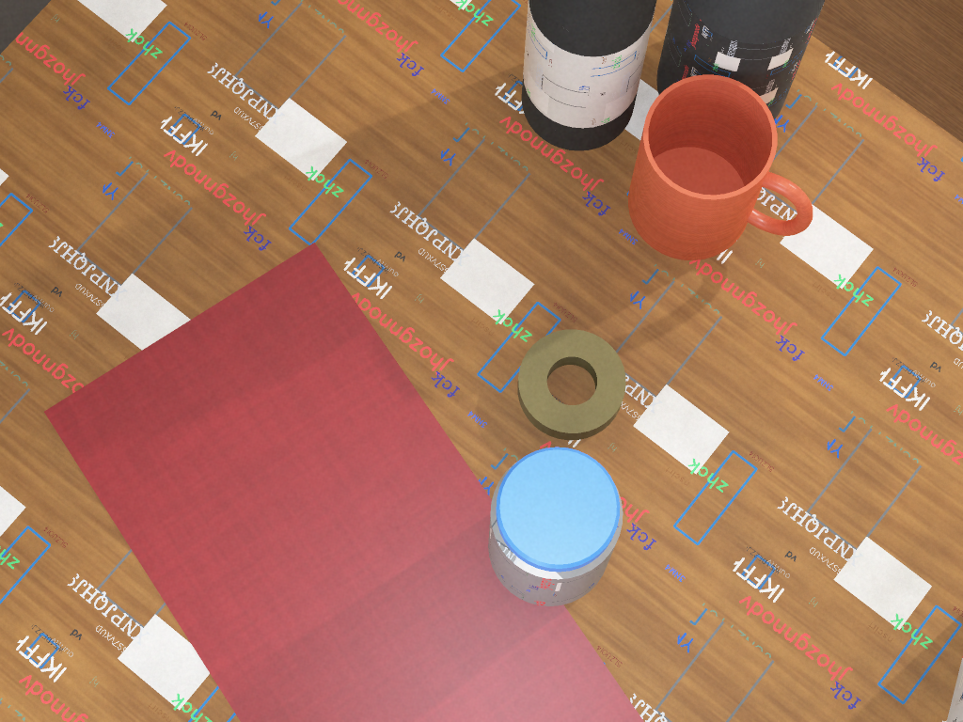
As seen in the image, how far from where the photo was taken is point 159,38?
52.55 inches

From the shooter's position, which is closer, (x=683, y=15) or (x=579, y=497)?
(x=579, y=497)

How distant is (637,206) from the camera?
127.0cm

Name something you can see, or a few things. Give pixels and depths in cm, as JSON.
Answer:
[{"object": "mug", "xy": [707, 157], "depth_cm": 131.1}]

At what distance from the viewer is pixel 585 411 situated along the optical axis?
1.25m

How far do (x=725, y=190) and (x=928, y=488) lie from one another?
23.4cm

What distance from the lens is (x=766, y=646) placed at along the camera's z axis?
4.029ft

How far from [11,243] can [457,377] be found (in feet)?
1.00

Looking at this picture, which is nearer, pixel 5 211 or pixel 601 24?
pixel 601 24

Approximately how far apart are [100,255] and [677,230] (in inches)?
14.80

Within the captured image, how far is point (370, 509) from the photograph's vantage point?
4.096 ft

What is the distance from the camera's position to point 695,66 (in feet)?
4.03

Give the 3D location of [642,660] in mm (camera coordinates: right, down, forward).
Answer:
(100, 185, 1225)

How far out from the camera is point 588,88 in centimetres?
121.6

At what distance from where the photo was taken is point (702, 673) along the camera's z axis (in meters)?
1.22

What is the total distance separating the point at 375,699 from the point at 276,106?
0.40m

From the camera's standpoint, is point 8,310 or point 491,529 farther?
point 8,310

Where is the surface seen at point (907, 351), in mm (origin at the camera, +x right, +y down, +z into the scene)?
(276, -6, 1280)
